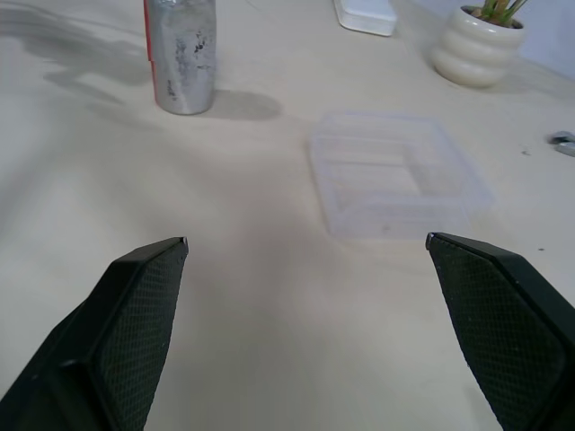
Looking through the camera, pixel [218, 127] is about 11.7 in away.
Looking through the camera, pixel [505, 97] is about 17.6 in away.
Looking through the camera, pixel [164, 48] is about 10.1 in away.
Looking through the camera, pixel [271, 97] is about 13.6 in away.
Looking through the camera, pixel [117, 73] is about 13.1 in away.
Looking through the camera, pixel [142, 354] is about 2.7 in away.
